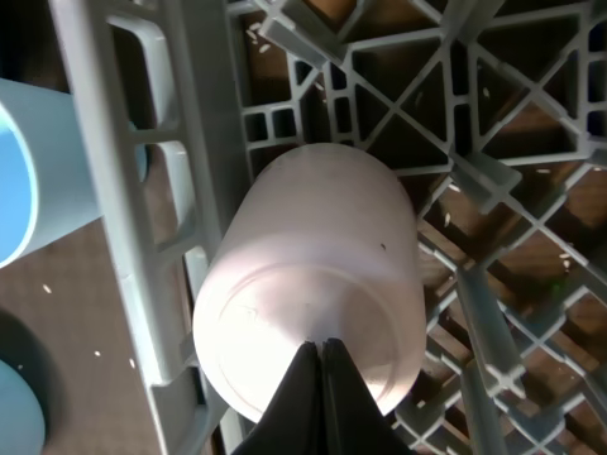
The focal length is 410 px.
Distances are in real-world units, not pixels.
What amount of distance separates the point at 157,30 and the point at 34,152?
6.0 centimetres

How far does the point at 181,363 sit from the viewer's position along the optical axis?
14.0 centimetres

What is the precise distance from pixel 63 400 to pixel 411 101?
0.974 ft

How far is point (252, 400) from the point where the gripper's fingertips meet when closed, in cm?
1.7

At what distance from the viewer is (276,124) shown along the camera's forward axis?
0.190 m

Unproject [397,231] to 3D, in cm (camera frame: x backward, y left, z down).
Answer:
(-11.6, -2.7, 0.1)

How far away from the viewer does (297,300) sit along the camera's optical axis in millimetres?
93

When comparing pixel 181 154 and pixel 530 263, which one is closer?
pixel 181 154

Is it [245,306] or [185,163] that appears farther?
[185,163]

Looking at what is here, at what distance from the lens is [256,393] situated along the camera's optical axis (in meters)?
0.099

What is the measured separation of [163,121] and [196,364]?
0.089 m

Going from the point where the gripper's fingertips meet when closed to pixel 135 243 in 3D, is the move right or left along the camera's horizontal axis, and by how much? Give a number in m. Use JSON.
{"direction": "left", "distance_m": 0.052}

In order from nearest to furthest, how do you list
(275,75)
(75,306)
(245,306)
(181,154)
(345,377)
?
(345,377) < (245,306) < (181,154) < (275,75) < (75,306)

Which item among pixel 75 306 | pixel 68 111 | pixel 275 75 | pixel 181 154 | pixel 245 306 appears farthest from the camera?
pixel 75 306

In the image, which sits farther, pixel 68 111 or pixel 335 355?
pixel 68 111

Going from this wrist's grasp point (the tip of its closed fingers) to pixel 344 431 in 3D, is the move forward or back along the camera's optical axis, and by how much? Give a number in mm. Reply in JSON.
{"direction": "back", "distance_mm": 36}

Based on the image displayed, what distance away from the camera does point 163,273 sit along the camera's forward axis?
0.136 meters

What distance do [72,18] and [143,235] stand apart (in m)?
0.062

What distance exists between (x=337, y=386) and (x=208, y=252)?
10.0 centimetres

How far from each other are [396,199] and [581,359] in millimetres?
138

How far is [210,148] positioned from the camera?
0.165 m

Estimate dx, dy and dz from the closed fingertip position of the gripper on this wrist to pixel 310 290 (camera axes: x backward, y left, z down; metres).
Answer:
(0.002, 0.000, -0.020)

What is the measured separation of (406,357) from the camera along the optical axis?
97 millimetres

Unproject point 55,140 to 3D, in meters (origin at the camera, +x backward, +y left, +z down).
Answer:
(-0.155, 0.093, -0.033)

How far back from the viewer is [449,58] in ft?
0.536

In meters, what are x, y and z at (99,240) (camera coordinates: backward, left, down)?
(-0.244, 0.121, 0.008)

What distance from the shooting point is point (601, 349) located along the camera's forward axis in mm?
192
